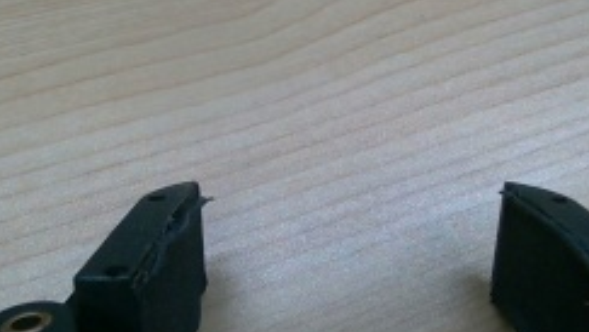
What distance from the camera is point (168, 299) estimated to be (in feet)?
0.247

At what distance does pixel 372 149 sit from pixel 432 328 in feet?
0.145

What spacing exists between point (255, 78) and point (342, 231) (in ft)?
0.159

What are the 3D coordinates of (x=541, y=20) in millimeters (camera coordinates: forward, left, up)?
(149, -70, 41)

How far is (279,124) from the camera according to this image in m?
0.131

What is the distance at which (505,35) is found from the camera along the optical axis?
0.480ft

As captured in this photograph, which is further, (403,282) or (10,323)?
(403,282)

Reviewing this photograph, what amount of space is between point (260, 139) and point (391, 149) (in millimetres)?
32

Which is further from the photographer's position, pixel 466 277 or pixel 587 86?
pixel 587 86

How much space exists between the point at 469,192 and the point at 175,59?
0.083 metres

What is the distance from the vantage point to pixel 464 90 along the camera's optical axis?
5.35 inches

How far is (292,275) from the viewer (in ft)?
0.362

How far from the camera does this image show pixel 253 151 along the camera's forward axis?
12.7 cm

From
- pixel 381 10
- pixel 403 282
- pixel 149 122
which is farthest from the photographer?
pixel 381 10

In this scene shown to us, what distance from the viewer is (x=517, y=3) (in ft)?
0.502

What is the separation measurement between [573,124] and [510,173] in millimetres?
23

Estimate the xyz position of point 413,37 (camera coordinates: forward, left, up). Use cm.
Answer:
(14.6, -3.3, 3.5)

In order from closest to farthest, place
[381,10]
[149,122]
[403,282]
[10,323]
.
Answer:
1. [10,323]
2. [403,282]
3. [149,122]
4. [381,10]

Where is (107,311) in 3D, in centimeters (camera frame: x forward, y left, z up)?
(6.6, 2.4, -1.8)

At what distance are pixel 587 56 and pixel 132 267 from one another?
0.432ft

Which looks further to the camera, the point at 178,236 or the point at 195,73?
the point at 195,73

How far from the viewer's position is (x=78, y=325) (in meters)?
0.066

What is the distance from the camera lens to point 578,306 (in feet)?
0.224
